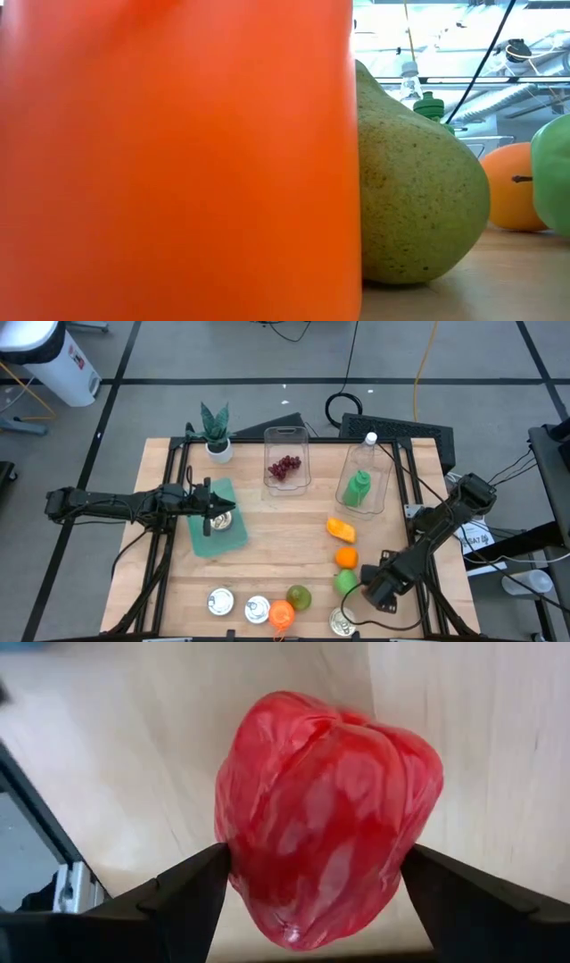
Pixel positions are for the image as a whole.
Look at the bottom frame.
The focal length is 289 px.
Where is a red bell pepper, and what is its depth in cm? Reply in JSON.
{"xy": [329, 794], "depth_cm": 7.7}
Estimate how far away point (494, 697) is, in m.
0.115
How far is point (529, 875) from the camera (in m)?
0.161
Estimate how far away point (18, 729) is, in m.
0.120
